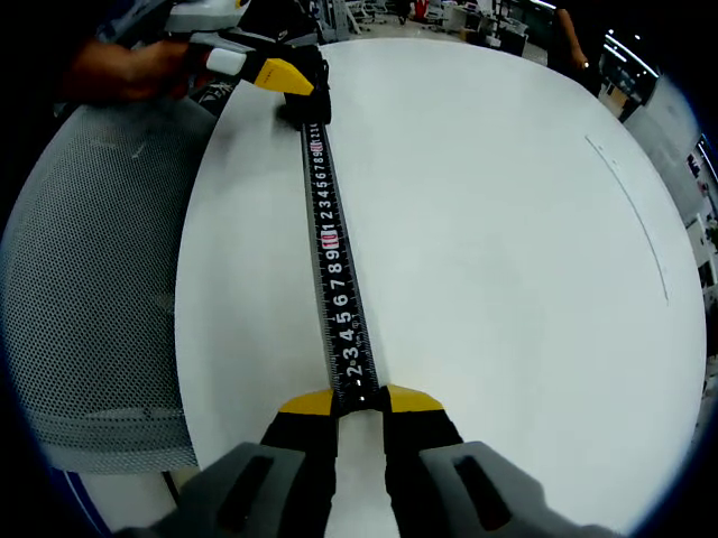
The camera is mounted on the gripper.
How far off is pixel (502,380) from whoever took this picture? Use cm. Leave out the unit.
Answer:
12.1
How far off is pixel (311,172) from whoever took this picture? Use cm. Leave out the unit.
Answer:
17.2
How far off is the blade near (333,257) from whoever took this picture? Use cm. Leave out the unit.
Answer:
14.5
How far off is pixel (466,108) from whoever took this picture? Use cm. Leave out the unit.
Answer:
21.4
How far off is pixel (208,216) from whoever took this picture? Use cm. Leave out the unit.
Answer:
17.9
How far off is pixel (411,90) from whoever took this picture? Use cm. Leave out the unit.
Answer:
23.0
